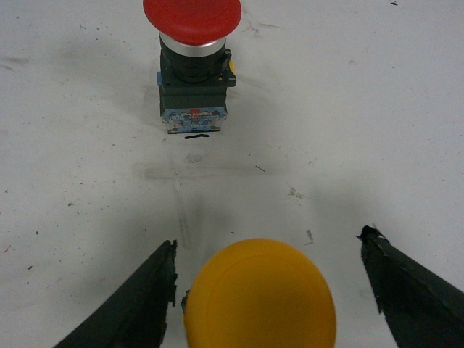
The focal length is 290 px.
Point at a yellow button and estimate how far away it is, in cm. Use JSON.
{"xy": [259, 295], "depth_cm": 7.1}
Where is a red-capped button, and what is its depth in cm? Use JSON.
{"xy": [193, 22], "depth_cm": 10.9}
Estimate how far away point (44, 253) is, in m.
0.136
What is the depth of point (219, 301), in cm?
7.0
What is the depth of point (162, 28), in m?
0.107
